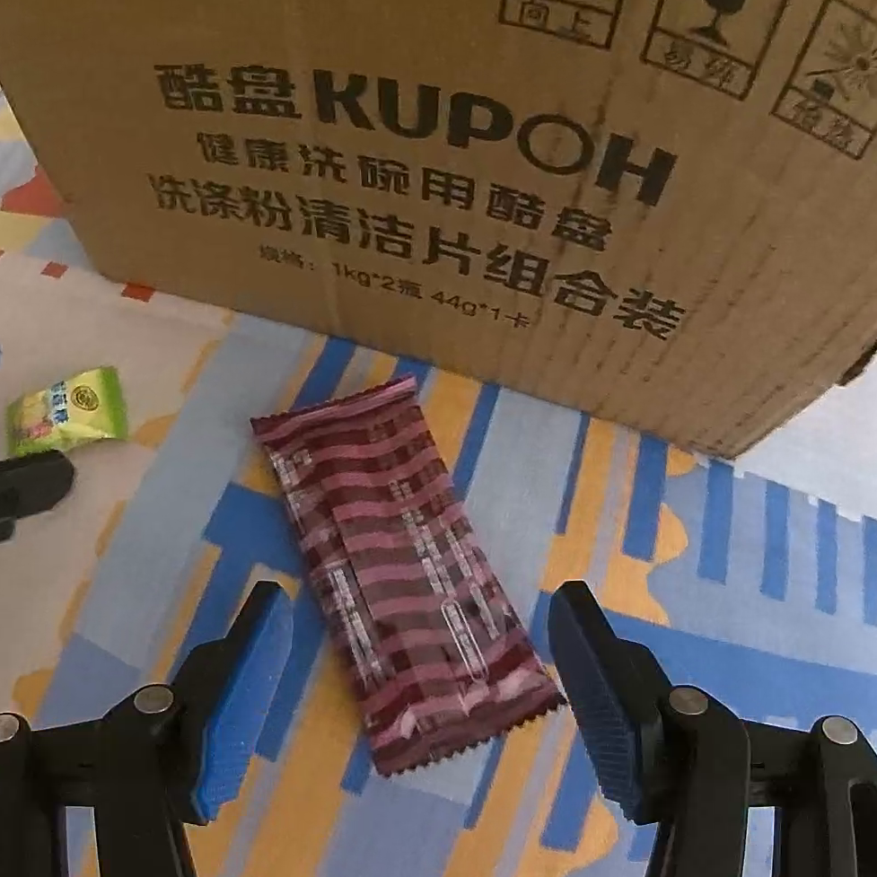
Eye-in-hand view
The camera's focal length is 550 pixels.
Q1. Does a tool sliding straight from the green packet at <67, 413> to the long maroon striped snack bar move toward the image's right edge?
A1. Yes.

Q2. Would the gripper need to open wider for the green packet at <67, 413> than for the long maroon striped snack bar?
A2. No.

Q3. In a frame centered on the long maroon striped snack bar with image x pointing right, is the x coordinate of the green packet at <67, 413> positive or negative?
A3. Negative.

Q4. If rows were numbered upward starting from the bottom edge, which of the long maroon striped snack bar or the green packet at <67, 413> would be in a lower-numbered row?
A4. The long maroon striped snack bar.

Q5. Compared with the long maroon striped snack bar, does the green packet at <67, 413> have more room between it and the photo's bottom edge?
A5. Yes.

